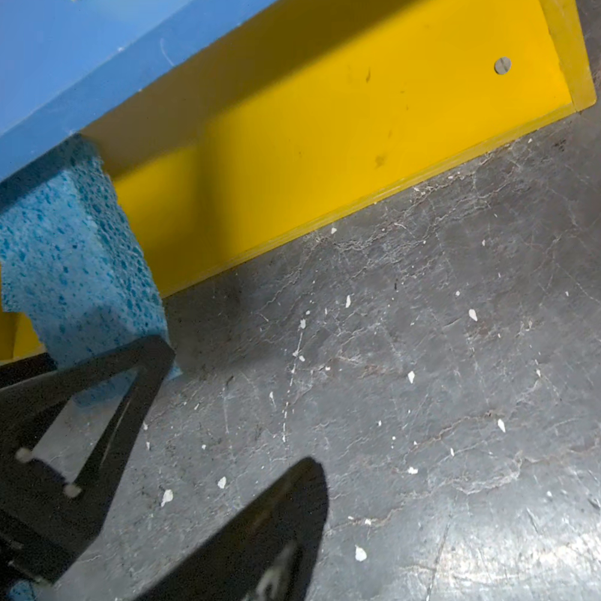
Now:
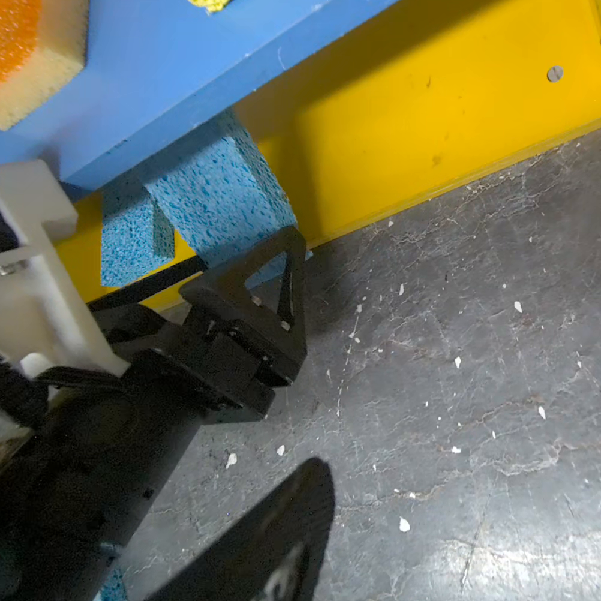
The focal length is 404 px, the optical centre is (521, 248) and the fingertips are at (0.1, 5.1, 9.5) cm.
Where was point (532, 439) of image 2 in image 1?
[492, 454]
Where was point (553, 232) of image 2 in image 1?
[507, 234]
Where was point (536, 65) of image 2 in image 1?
[482, 56]
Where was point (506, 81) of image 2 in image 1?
[451, 74]
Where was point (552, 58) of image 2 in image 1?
[498, 49]
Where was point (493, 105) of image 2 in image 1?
[438, 100]
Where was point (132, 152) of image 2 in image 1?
out of view
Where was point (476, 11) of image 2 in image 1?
out of view
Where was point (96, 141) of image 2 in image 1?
out of view
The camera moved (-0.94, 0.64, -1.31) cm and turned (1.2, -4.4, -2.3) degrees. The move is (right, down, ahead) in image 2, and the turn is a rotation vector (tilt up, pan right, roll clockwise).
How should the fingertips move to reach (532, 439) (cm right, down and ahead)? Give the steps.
Same point in image 1: (492, 454)
Lens distortion: small
Corrected for the turn = (492, 454) rotated by (-1.2, 4.4, 2.3) degrees = (514, 463)
Shift in y = 463 - 439 = 24 px
Pixels from centre = 463 - 248 = 215 px
Depth = (focal length · move down - pixels from centre · move ahead) / shift = (404 · 0.64 - 215 · (-1.31)) / 24 = (258.56 - (-281.65)) / 24 = 540.21 / 24 = 22.5 cm
Right of the camera ≈ 0.7 cm
Down from the camera ≈ 10.0 cm
From the fingertips = (right, down, depth) - fingertips = (0.7, 10.0, 22.5) - (0.1, 5.1, 9.5) = (0.6, 4.9, 13.0) cm
Between the fingers? no
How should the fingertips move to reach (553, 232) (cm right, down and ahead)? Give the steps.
Same point in image 1: (507, 234)
Lens distortion: small
Corrected for the turn = (507, 234) rotated by (-1.2, 4.4, 2.3) degrees = (538, 243)
Shift in x = 538 - 553 = -15 px
Pixels from centre = 538 - 521 = 17 px
Depth = (focal length · move right - pixels from centre · move ahead) / shift = (404 · (-0.94) - 17 · (-1.31)) / (-15) = (-379.76 - (-22.27)) / (-15) = -357.49 / (-15) = 23.8 cm
Right of the camera = (x - centre x) · depth / focal length = (553 - 521) · 23.8 / 404 = 1.9 cm
Down from the camera = (y - centre y) · depth / focal length = (232 - 248) · 23.8 / 404 = -0.9 cm
From the fingertips = (right, down, depth) - fingertips = (1.9, -0.9, 23.8) - (0.1, 5.1, 9.5) = (1.8, -6.0, 14.3) cm
Between the fingers? no
